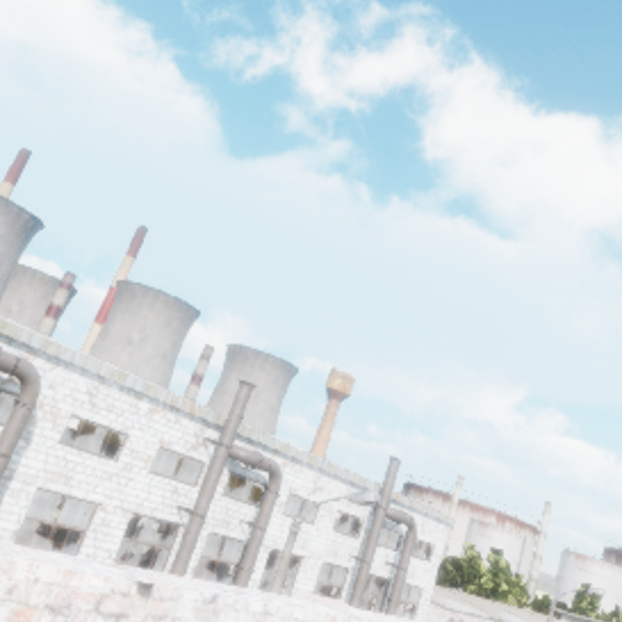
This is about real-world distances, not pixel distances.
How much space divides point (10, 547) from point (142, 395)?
1013 inches

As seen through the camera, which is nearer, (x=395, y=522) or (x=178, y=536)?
(x=178, y=536)

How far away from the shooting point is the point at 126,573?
4.02 m

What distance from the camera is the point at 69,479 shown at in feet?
87.7

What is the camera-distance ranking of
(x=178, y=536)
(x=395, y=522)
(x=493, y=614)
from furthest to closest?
(x=493, y=614) → (x=395, y=522) → (x=178, y=536)

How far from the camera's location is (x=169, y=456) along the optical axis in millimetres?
42293

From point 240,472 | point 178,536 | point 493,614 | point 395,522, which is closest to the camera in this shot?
point 178,536

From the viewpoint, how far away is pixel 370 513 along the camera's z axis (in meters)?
42.4

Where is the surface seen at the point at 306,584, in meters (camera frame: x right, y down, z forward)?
(-0.24, 13.17, 38.55)

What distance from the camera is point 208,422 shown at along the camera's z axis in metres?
31.7

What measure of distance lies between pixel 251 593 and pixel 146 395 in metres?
24.7

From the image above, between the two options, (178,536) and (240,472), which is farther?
(240,472)

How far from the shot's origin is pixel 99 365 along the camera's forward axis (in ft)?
87.5

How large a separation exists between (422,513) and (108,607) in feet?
149

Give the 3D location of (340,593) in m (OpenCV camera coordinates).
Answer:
(1.56, 14.57, 41.33)

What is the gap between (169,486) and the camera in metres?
30.5

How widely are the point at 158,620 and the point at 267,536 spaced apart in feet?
108

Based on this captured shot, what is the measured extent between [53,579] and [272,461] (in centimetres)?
3032

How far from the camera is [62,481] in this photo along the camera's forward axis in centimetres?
2654

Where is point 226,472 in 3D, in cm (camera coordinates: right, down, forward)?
(-366, 674, 3297)

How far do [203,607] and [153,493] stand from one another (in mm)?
26702
